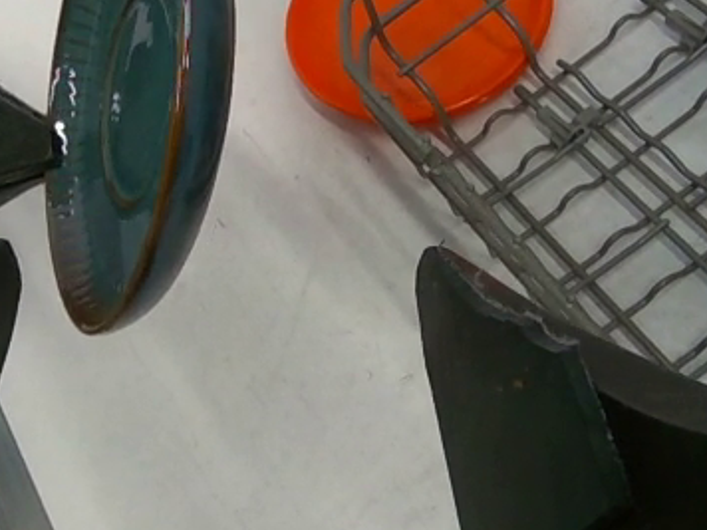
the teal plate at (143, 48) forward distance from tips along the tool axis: 10.6 centimeters
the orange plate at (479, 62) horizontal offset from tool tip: right by 13.1 centimeters
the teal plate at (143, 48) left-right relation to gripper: left
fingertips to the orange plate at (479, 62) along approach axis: 23.8 centimeters
